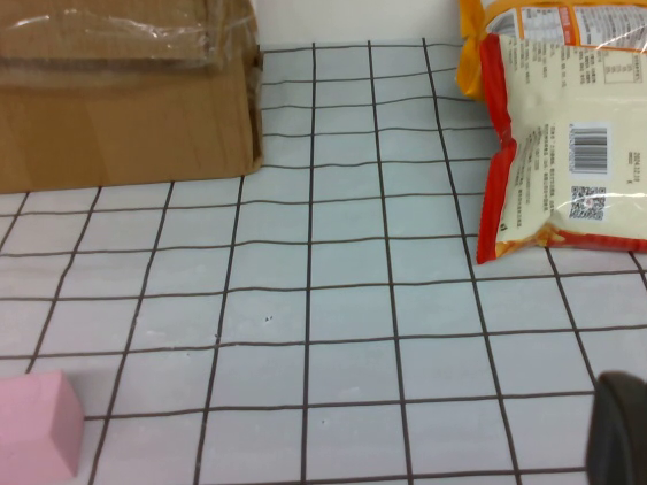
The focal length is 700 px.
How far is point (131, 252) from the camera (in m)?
0.435
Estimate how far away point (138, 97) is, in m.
0.430
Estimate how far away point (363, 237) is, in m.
0.444
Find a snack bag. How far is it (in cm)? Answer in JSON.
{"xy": [616, 156], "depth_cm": 40.1}
